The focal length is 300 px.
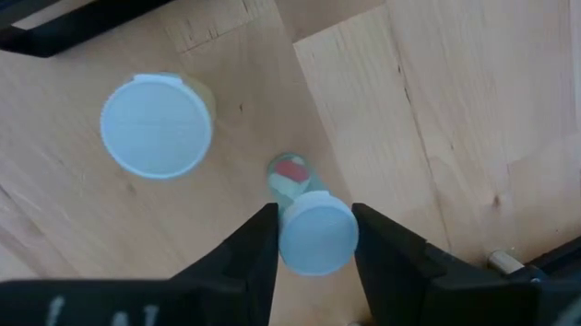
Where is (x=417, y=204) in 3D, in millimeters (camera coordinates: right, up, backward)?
(71, -23, -167)

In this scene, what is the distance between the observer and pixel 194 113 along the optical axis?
0.239 ft

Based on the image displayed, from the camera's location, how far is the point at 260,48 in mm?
129

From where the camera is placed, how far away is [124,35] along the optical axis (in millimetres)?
118

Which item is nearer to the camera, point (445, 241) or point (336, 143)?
point (336, 143)

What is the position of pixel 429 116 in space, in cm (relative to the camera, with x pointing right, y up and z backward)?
(7.1, 2.4, -15.2)

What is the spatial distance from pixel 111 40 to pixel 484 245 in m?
0.227

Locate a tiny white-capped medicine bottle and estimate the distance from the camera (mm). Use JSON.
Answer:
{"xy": [314, 232], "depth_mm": 88}

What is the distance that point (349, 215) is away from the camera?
8.9 cm

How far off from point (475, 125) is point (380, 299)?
0.122 meters

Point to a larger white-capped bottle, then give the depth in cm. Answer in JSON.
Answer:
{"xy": [156, 124], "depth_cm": 7.2}

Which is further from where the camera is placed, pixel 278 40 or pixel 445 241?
pixel 445 241

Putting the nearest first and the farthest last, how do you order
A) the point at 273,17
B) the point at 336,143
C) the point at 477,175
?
the point at 273,17 < the point at 336,143 < the point at 477,175

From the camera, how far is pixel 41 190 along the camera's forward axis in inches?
5.14

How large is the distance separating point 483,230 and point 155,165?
190 millimetres

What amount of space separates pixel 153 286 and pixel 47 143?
0.128 m

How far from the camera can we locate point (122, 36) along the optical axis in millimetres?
118

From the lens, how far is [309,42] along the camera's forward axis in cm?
13.1

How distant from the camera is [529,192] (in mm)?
179
